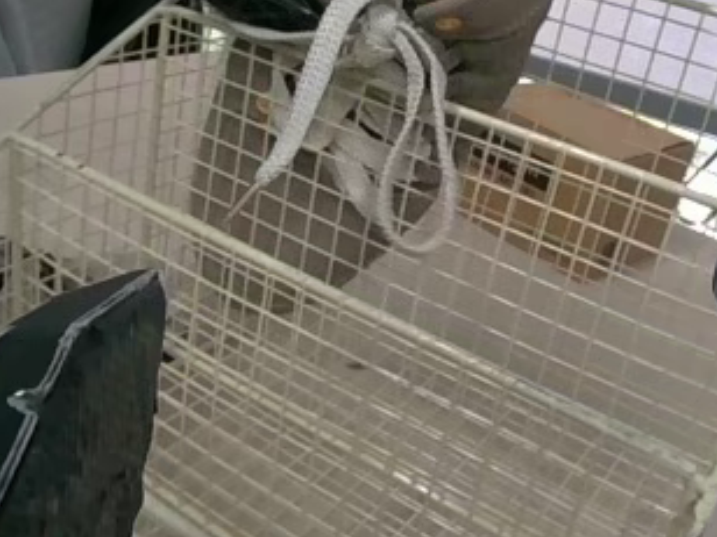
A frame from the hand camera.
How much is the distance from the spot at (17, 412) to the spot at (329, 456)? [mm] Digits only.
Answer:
329
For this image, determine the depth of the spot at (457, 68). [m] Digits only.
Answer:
0.289
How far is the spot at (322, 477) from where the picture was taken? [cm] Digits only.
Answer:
38.0
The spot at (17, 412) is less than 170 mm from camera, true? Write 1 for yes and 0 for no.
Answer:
1
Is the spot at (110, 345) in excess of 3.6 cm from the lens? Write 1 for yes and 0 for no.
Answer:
1
